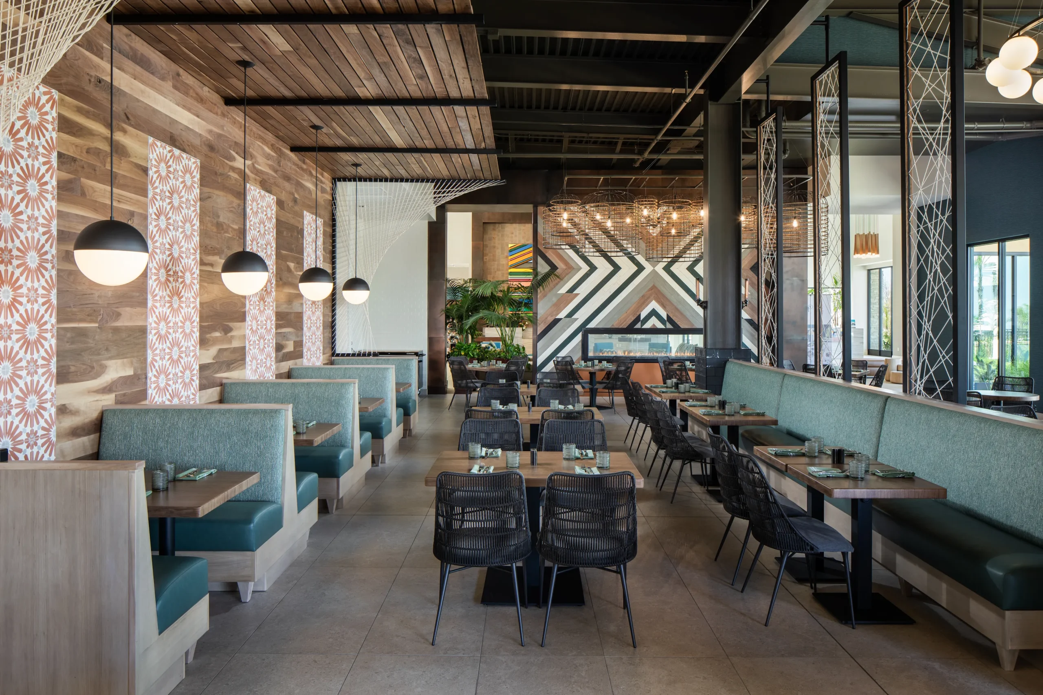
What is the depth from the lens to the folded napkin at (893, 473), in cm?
384.8
